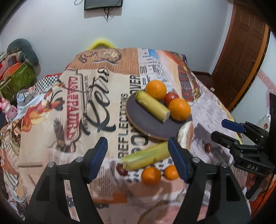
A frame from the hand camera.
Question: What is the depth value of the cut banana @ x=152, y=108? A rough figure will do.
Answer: Approximately 0.27 meters

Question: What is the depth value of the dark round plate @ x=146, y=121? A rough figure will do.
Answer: Approximately 0.27 meters

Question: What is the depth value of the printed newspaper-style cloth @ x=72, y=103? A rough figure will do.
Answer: Approximately 0.26 meters

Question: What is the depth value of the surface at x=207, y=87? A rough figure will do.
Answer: Approximately 1.56 meters

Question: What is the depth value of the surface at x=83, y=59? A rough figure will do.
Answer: Approximately 0.40 meters

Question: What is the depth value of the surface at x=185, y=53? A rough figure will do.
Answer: Approximately 1.38 meters

